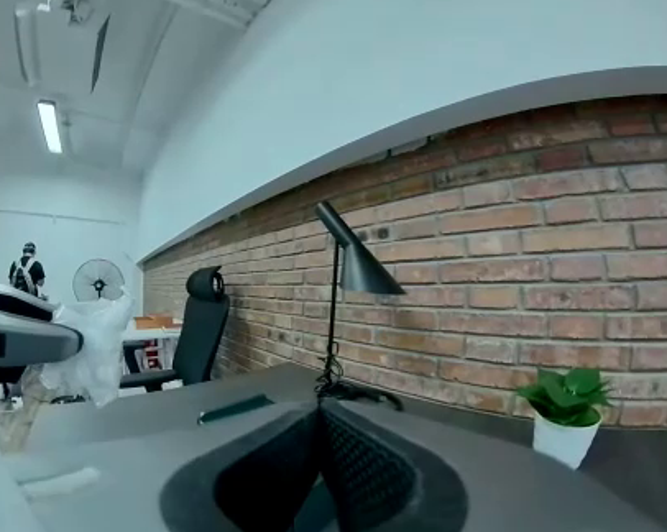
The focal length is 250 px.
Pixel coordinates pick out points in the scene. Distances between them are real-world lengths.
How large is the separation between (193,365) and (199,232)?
1.040 meters

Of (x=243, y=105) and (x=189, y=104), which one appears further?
(x=189, y=104)

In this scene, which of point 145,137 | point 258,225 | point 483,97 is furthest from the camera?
point 145,137

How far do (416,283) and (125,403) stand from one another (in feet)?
2.683

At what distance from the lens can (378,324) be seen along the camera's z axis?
703 millimetres

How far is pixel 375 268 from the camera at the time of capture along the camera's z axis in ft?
1.801

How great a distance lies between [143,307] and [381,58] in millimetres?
4601

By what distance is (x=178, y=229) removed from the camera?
1643 mm

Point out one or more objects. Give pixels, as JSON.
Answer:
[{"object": "brick wall", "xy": [584, 235]}]

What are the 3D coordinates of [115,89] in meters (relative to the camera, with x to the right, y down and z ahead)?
(-2.307, -1.959, 1.796)

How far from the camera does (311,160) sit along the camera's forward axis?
0.732 m

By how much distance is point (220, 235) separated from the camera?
1.441 metres

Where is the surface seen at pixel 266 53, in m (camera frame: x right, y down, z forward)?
(-0.317, -1.076, 1.009)

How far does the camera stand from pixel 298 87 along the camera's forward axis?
810mm

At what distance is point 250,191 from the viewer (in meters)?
0.960

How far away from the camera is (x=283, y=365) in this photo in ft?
2.897

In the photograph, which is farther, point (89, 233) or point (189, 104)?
point (89, 233)

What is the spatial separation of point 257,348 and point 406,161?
39.28 inches
